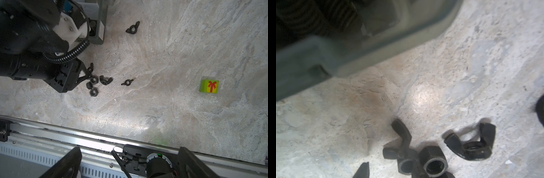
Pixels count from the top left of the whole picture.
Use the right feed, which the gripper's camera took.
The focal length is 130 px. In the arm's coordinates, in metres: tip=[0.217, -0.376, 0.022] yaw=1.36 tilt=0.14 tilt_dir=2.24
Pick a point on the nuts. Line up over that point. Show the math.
Nuts: pixel (434, 164)
Where the gripper would land: (391, 156)
Gap right in the picture ≈ 0.037 m
Gap up in the picture ≈ -0.009 m
Picture right, in the arm's axes = (cos(yaw), sin(yaw)) = (cos(1.36), sin(1.36)) = (0.209, 0.978)
Picture up, in the arm's axes = (-sin(yaw), cos(yaw)) = (-0.978, 0.209)
Move = gap right * picture right + gap up * picture up = 0.037 * (0.209, 0.978) + (-0.009) * (-0.978, 0.209) = (0.017, 0.034) m
Target = tip + move = (0.217, -0.376) + (0.017, 0.034) = (0.234, -0.342) m
Distance to move = sqrt(0.017^2 + 0.034^2) = 0.038 m
Lined up before moving (within 0.02 m)? 0.038 >= 0.02, so no
